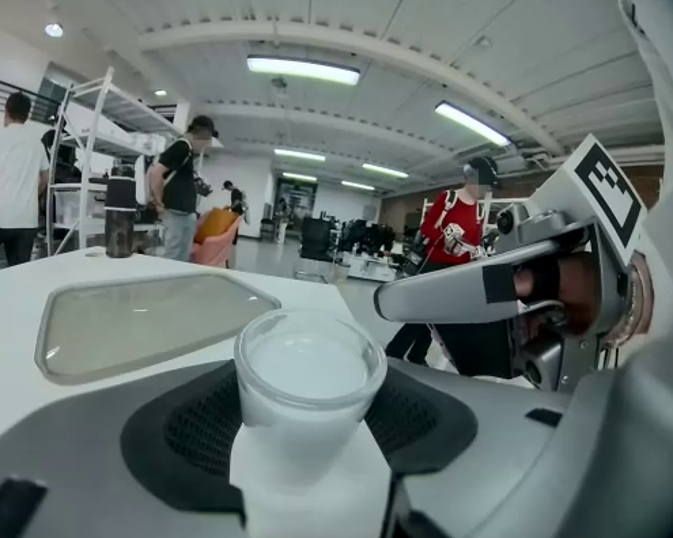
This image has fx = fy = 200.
| the surface at (211, 116) camera depth | 3.0 meters |
| estimated depth of the surface at (385, 117) | 3.0 meters |
| the surface at (422, 102) z-depth | 2.4 meters |
| depth difference (the surface at (203, 238) farther than the surface at (424, 311)) | 2.0 meters |
